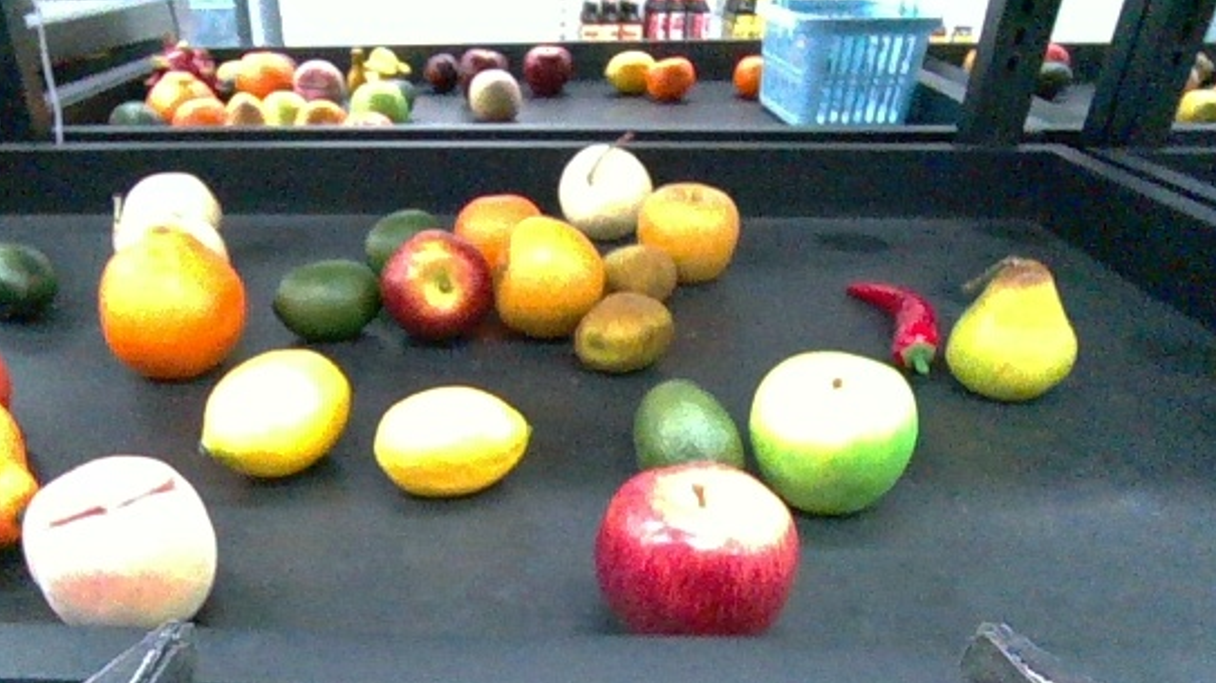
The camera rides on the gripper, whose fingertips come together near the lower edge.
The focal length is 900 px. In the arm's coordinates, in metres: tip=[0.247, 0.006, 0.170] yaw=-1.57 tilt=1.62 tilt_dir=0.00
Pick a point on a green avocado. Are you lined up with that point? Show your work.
Green avocado: pixel (684, 424)
Where the gripper would land if lowered straight down: below the picture
Offset right in the picture ≈ 0.085 m
Offset up in the picture ≈ 0.355 m
Picture right, in the arm's axes = (cos(yaw), sin(yaw)) = (cos(-1.57), sin(-1.57)) = (0.001, -1.000)
Picture up, in the arm's axes = (-sin(yaw), cos(yaw)) = (1.000, 0.001)
Move = offset right × picture right + offset up × picture up = 0.085 × (0.001, -1.000) + 0.355 × (1.000, 0.001) = (0.355, -0.085) m
Goal = tip + move = (0.247, 0.006) + (0.355, -0.085) = (0.602, -0.079) m
Distance to move = √(0.355² + (-0.085)²) = 0.365 m
Lined up (within 0.02 m)? 0.365 ≥ 0.02, so no
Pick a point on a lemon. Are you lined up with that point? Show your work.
Lemon: pixel (453, 437)
Where the gripper would land if lowered straight down: below the picture
Offset right in the picture ≈ -0.039 m
Offset up in the picture ≈ 0.351 m
Picture right, in the arm's axes = (cos(yaw), sin(yaw)) = (cos(-1.57), sin(-1.57)) = (0.001, -1.000)
Picture up, in the arm's axes = (-sin(yaw), cos(yaw)) = (1.000, 0.001)
Move = offset right × picture right + offset up × picture up = -0.039 × (0.001, -1.000) + 0.351 × (1.000, 0.001) = (0.351, 0.039) m
Goal = tip + move = (0.247, 0.006) + (0.351, 0.039) = (0.598, 0.045) m
Distance to move = √(0.351² + 0.039²) = 0.353 m
Lined up (within 0.02 m)? 0.353 ≥ 0.02, so no
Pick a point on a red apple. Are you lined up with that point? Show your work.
Red apple: pixel (697, 543)
Where the gripper would land if lowered straight down: below the picture
Offset right in the picture ≈ 0.065 m
Offset up in the picture ≈ 0.218 m
Picture right, in the arm's axes = (cos(yaw), sin(yaw)) = (cos(-1.57), sin(-1.57)) = (0.001, -1.000)
Picture up, in the arm's axes = (-sin(yaw), cos(yaw)) = (1.000, 0.001)
Move = offset right × picture right + offset up × picture up = 0.065 × (0.001, -1.000) + 0.218 × (1.000, 0.001) = (0.218, -0.065) m
Goal = tip + move = (0.247, 0.006) + (0.218, -0.065) = (0.465, -0.059) m
Distance to move = √(0.218² + (-0.065)²) = 0.227 m
Lined up (within 0.02 m)? 0.227 ≥ 0.02, so no
